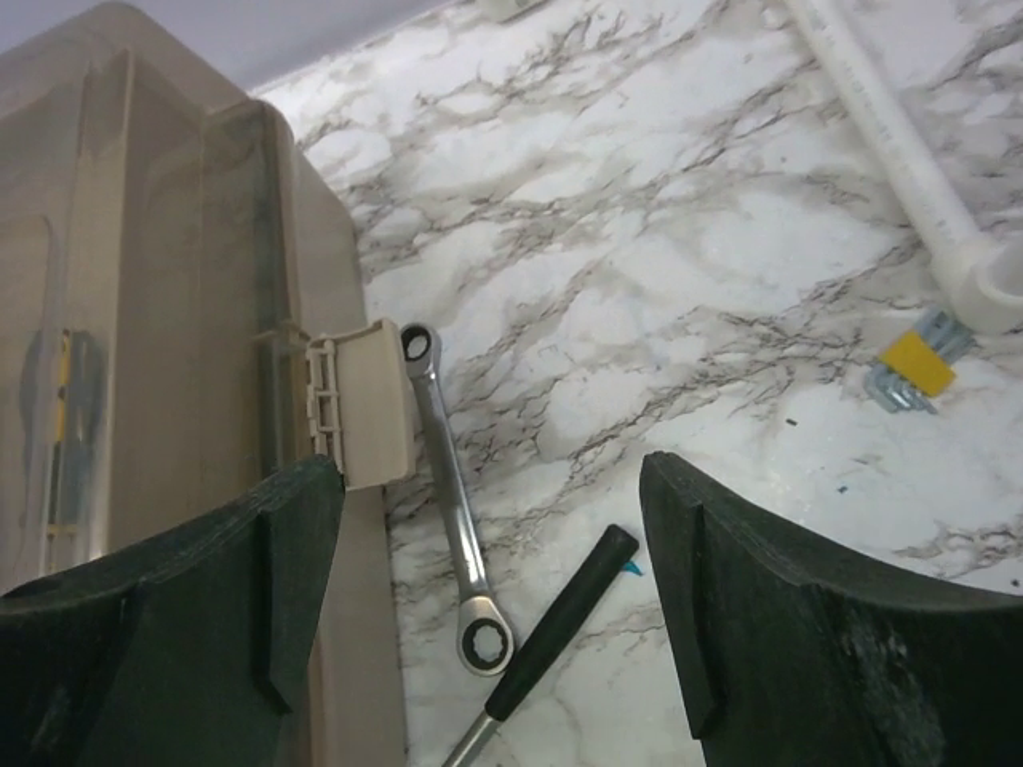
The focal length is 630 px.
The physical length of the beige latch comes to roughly 8.6 cm.
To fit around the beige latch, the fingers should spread 5.4 cm.
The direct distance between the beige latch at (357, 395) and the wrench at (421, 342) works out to 10.7 cm.
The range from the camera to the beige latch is 34.2 cm.
